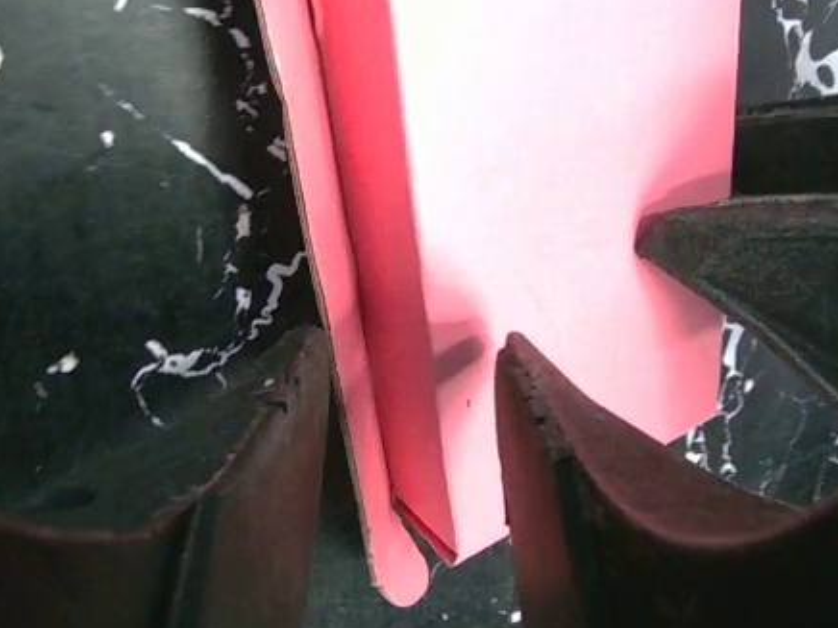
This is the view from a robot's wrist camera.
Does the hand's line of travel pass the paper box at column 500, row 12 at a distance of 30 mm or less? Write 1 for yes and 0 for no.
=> 0
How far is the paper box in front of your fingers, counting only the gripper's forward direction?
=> 29 mm.
